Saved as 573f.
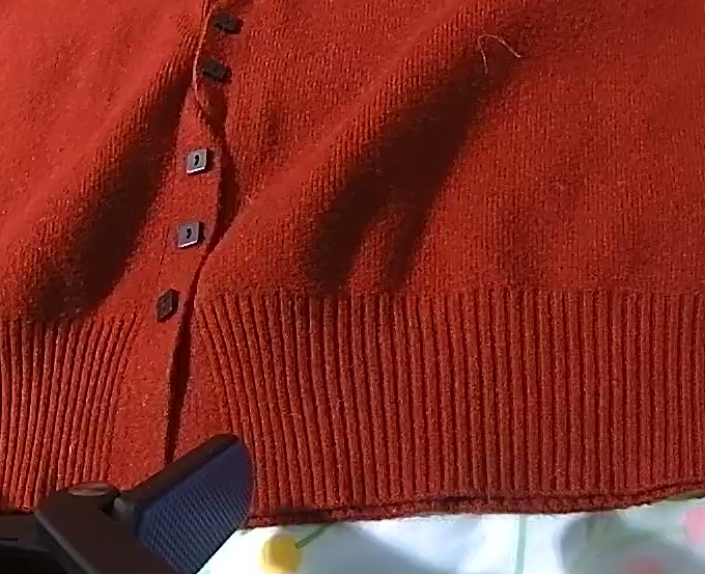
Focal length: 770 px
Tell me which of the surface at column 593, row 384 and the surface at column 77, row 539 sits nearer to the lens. the surface at column 77, row 539
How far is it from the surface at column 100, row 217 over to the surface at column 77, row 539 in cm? 18.5 cm
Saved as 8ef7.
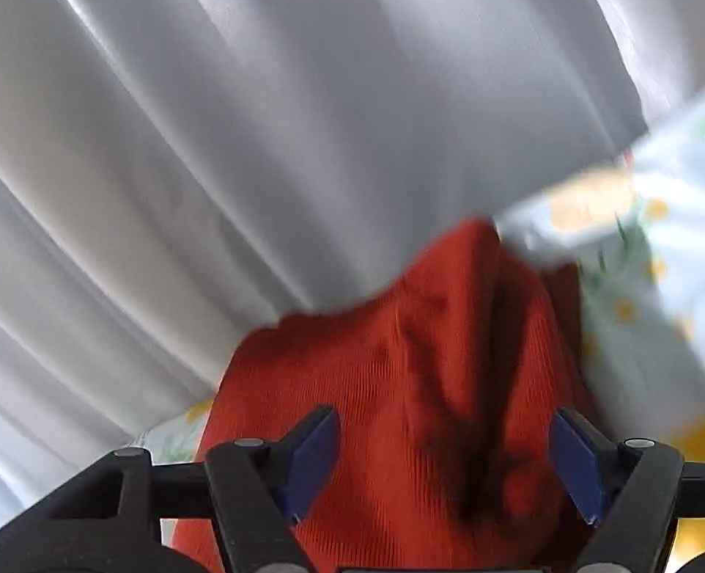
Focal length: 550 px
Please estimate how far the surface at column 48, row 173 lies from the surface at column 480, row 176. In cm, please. 35.5 cm
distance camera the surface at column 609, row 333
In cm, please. 21.8 cm
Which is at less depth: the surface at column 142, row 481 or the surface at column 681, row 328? the surface at column 142, row 481
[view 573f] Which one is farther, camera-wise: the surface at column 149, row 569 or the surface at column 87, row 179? the surface at column 87, row 179
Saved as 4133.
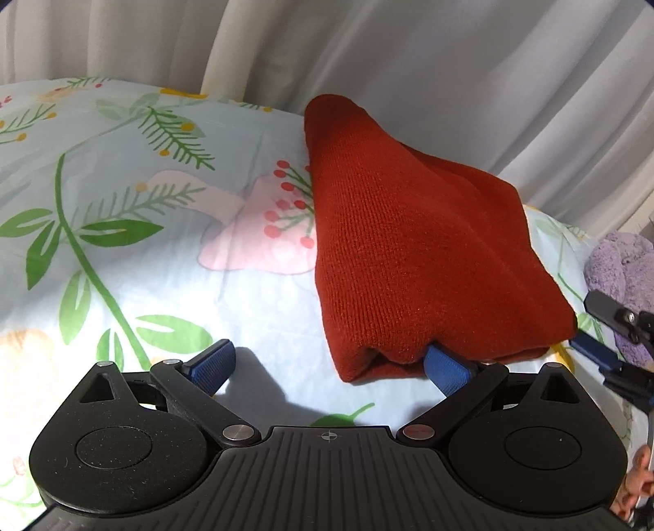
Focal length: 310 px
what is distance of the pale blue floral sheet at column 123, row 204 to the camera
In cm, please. 16.9 cm
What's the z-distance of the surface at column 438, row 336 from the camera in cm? 13.8 cm
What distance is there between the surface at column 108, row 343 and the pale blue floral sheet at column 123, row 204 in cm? 9.9 cm
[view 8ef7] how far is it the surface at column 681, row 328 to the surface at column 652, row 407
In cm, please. 4.0 cm
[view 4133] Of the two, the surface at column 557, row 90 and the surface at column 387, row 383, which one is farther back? the surface at column 557, row 90
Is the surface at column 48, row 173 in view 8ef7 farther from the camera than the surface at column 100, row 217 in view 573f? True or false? true
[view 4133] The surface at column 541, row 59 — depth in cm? 26.3 cm
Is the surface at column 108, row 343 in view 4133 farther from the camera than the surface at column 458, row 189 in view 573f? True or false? false
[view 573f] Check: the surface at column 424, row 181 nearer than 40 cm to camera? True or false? true
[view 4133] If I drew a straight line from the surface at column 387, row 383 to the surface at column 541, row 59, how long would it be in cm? 44.5 cm
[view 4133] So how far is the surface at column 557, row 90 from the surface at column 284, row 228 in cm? 44.1 cm
